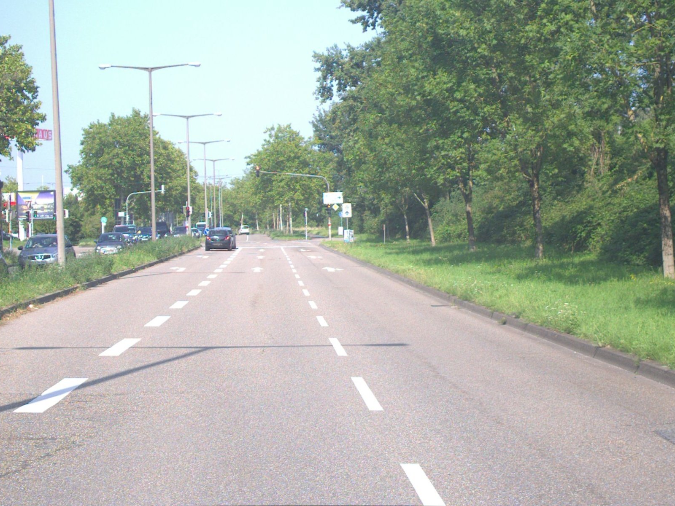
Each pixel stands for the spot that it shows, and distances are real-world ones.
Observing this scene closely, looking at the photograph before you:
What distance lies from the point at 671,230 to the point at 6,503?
98.6 feet

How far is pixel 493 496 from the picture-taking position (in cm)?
849

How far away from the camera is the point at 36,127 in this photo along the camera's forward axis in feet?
224

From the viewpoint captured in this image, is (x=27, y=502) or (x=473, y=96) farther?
(x=473, y=96)

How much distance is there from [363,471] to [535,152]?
35.1 m

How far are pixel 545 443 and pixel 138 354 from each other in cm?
862

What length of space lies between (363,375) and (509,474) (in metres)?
6.59

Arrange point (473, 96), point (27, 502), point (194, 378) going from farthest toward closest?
point (473, 96), point (194, 378), point (27, 502)

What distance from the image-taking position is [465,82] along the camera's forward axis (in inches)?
1714

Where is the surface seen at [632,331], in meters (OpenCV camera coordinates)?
(3.70, 0.98, 18.20)

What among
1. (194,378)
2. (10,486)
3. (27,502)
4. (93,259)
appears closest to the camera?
(27,502)

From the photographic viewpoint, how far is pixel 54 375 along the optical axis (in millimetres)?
15631

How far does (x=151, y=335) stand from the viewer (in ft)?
71.4

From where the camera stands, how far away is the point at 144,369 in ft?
53.5

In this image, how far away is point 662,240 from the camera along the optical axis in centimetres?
3822

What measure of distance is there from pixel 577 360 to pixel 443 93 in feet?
85.2

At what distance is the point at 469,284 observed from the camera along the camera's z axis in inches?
1309

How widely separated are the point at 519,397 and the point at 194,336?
29.5 ft

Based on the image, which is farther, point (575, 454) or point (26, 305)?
point (26, 305)

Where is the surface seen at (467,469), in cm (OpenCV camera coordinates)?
(85, 140, 943)

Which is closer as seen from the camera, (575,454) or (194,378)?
(575,454)

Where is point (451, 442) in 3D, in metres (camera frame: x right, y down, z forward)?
(0.84, 1.39, 10.64)

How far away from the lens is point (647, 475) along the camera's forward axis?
9123mm
